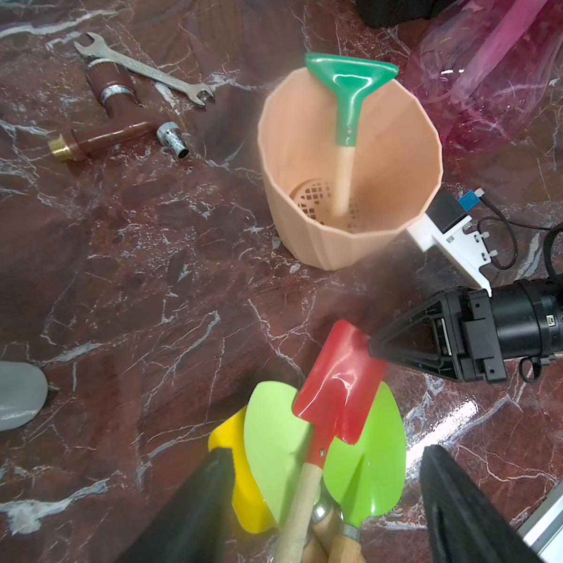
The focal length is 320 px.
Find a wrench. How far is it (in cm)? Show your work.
Pixel: (96, 49)
Opposite edges: (89, 44), (198, 95)
Size in the image = √((198 − 89)² + (95 − 44)²) = 120 px
True size ≈ 12.4 cm
Distance = focal length × true size ÷ size in the image = 320 × 12.4 ÷ 120 = 33.1 cm
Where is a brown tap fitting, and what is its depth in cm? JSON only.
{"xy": [134, 122], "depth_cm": 30.9}
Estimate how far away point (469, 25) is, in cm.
30.8
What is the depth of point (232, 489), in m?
0.10
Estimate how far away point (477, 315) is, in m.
0.23
